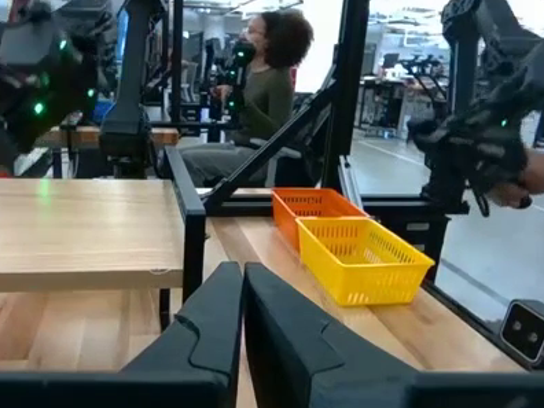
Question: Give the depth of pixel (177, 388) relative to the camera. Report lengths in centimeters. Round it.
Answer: Looks like 3 cm.

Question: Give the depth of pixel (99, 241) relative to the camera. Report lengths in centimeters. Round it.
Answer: Its depth is about 27 cm.

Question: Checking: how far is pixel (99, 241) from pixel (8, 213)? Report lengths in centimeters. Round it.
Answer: Somewhere around 9 cm.

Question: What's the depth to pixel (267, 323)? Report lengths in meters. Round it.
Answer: Somewhere near 0.08 m.

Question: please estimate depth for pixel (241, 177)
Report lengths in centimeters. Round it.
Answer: The depth is 79 cm.

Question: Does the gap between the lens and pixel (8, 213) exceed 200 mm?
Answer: yep

